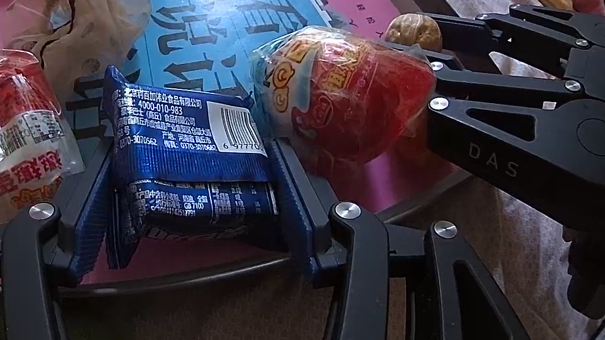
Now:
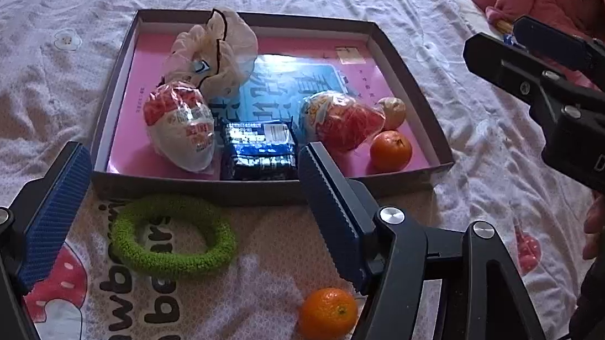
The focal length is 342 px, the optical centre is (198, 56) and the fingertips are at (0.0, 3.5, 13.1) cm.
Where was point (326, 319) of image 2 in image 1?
out of view
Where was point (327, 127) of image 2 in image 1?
[319, 117]
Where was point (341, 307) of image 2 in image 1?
out of view
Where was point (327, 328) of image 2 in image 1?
out of view
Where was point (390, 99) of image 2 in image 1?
[409, 19]
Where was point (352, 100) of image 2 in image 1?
[358, 46]
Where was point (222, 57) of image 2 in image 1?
out of view
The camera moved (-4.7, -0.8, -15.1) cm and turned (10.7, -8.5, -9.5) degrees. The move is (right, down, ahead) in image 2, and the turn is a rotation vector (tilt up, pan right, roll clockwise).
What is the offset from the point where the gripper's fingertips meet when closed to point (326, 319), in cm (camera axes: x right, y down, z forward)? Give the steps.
Match in image 1: out of view, so can't triangulate
Depth by eye ≈ 15.3 cm
Right of the camera ≈ 7.9 cm
Down from the camera ≈ 16.3 cm
Offset = (right, down, depth) - fingertips = (7.9, 16.3, 15.3) - (0.0, 3.5, 13.1) = (7.9, 12.8, 2.2) cm
Between the fingers? no
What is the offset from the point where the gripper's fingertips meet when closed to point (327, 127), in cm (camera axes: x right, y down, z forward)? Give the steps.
Match in image 1: (319, 117)
Lens distortion: small
Without the rotation = (319, 117) rotated by (-10.7, 8.5, 9.5) degrees = (370, 219)
Disparity in y = 219 - 127 = 92 px
Pixels from centre = 219 - 56 = 163 px
Depth = (focal length * move down - pixels from centre * move ahead) / disparity = (342 * (-0.8) - 163 * (-15.1)) / 92 = (-273.6 - (-2461.3)) / 92 = 2187.7 / 92 = 23.8 cm
Right of the camera ≈ 9.6 cm
Down from the camera ≈ 5.3 cm
Offset = (right, down, depth) - fingertips = (9.6, 5.3, 23.8) - (0.0, 3.5, 13.1) = (9.6, 1.8, 10.7) cm
Between the fingers? no
